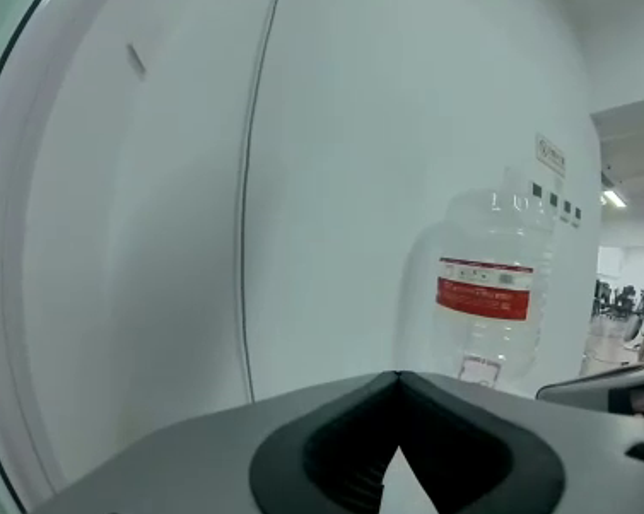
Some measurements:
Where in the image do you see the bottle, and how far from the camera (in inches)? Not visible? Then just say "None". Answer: x=499, y=286, 14.5 in
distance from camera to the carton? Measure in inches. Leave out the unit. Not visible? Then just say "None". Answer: None
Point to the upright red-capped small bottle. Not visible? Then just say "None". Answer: None
